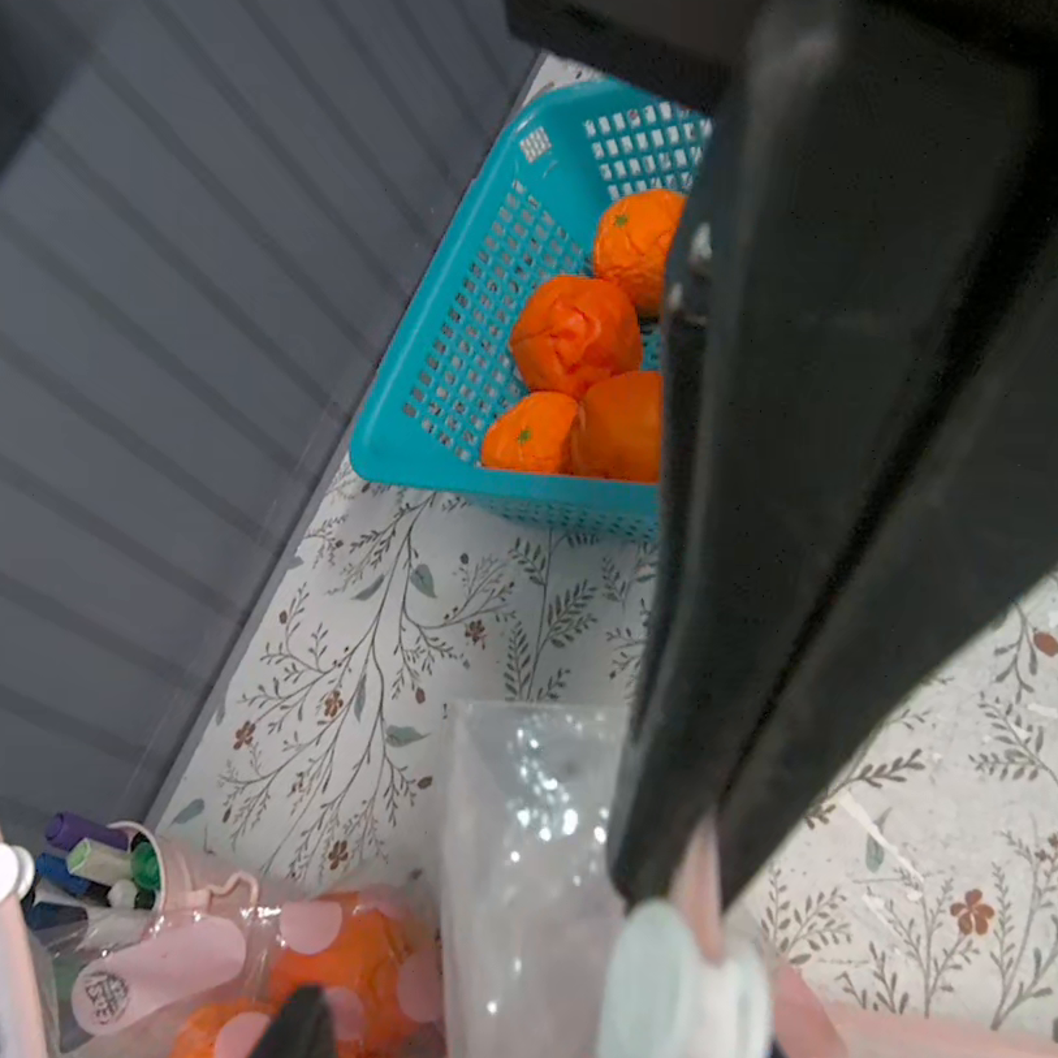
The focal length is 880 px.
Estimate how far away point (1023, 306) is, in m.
0.062
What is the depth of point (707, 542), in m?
0.073
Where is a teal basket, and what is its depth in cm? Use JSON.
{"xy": [596, 145], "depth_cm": 54.1}
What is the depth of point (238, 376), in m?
0.637
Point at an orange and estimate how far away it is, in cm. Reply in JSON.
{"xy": [578, 340], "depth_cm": 48.7}
